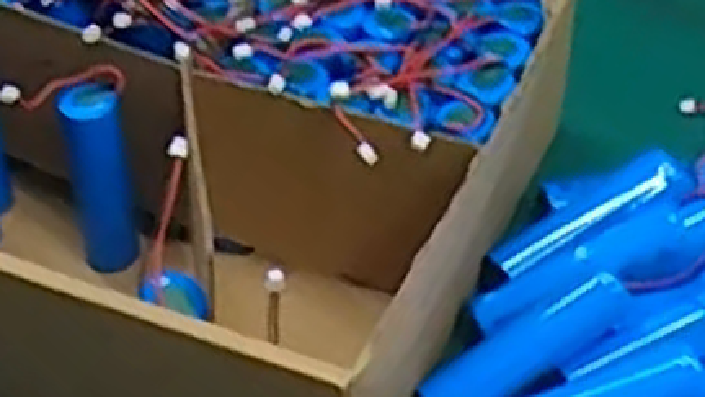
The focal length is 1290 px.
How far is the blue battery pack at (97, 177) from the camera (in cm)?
43.1
